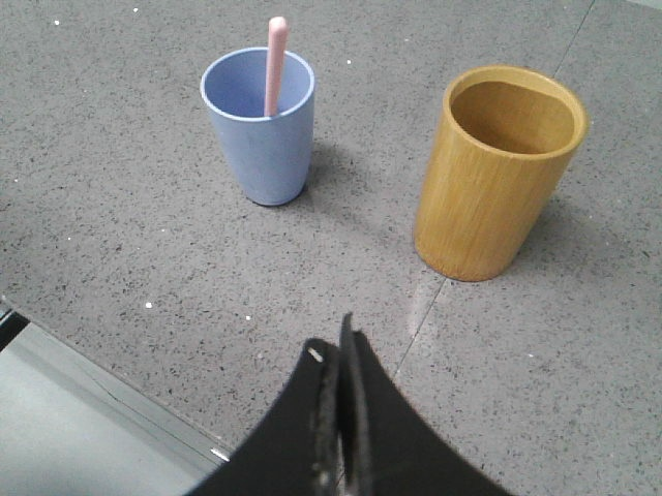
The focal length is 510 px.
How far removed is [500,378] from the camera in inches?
13.30

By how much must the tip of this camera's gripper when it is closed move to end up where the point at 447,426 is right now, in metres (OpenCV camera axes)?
(0.072, 0.087, 0.204)

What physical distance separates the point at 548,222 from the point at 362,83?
229 millimetres

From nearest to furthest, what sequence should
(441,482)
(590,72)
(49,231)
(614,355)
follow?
(441,482), (614,355), (49,231), (590,72)

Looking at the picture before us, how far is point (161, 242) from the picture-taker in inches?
15.88

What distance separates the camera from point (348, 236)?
1.332ft

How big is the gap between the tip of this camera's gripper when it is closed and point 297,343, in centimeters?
24.1

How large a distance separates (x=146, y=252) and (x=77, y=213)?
7.6 centimetres

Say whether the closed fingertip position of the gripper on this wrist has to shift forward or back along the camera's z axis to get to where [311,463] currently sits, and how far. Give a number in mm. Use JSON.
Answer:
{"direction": "back", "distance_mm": 49}

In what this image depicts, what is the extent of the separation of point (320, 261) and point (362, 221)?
2.05 inches

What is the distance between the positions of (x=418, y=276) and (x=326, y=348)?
28.7 cm

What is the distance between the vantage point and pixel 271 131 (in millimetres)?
336

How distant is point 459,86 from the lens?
0.311 meters

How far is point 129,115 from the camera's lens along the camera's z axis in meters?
0.491

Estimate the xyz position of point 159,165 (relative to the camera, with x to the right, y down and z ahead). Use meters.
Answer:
(-0.148, -0.062, 0.452)

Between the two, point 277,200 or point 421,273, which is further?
point 277,200

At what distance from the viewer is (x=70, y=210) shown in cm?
42.3

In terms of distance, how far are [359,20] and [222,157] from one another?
0.252m

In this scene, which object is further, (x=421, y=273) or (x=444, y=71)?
(x=444, y=71)

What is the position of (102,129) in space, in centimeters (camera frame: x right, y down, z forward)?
(-21.0, -9.9, 47.9)

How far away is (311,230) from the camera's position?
0.410m

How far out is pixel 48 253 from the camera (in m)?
0.398

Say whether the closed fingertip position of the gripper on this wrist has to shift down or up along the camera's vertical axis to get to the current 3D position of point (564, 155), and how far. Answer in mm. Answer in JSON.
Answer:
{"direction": "up", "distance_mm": 76}

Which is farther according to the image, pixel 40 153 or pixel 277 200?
pixel 40 153

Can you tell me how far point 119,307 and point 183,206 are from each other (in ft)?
0.325

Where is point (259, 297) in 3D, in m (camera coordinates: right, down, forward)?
(-0.050, 0.045, 0.375)

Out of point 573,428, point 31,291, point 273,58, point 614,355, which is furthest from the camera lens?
point 31,291
